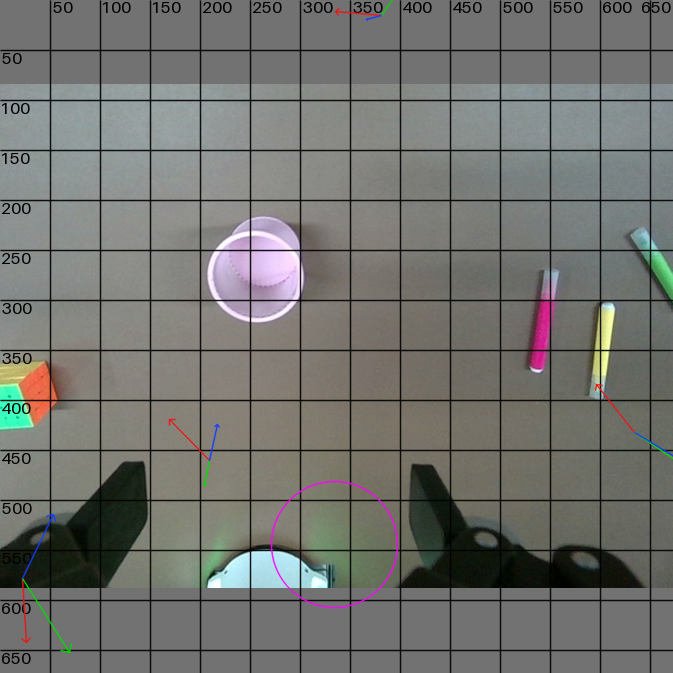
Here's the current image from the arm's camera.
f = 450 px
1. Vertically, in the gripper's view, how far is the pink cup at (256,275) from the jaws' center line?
8.5 cm up
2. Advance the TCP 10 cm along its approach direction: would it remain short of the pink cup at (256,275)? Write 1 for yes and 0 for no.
1
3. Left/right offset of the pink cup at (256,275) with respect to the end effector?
4.7 cm to the left
